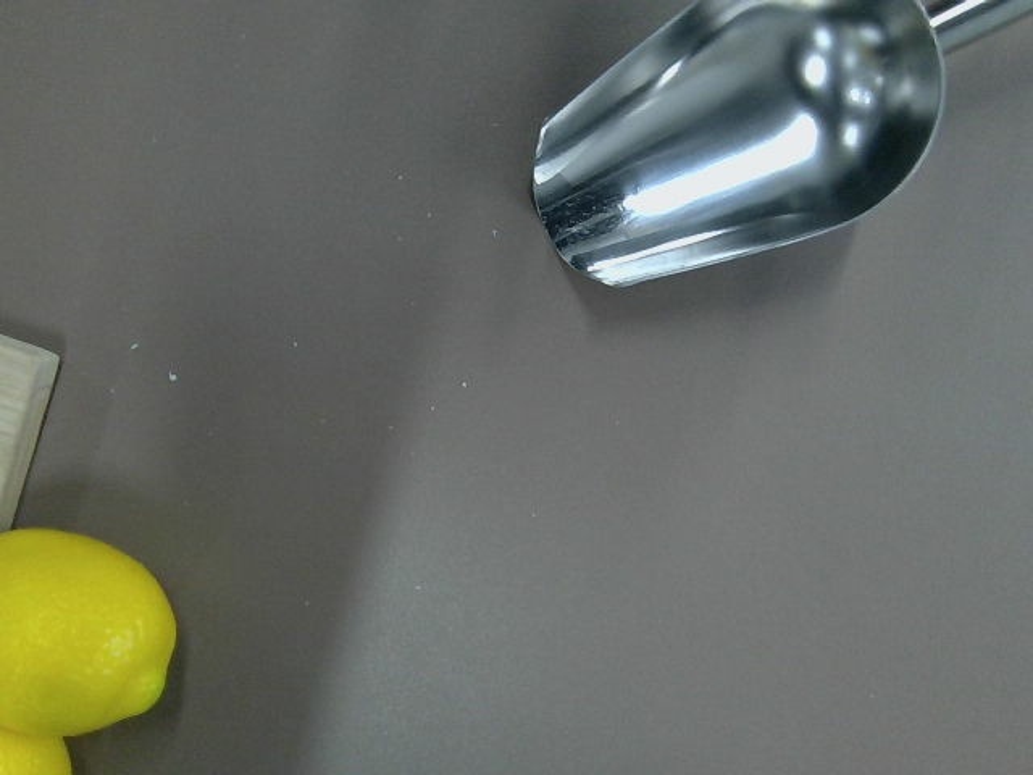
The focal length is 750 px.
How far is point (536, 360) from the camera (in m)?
0.309
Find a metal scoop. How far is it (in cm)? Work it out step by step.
Position in the image: (741, 138)
Endpoints: (533, 175), (945, 72)
Size in pixels = √((945 - 533)² + (175 - 72)²) = 425 px
Real size ≈ 15.2 cm
Distance from the camera = focal length · real size / size in pixels = 750 · 15.2 / 425 = 26.8 cm
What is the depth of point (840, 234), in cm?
30.8
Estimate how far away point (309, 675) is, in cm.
31.3
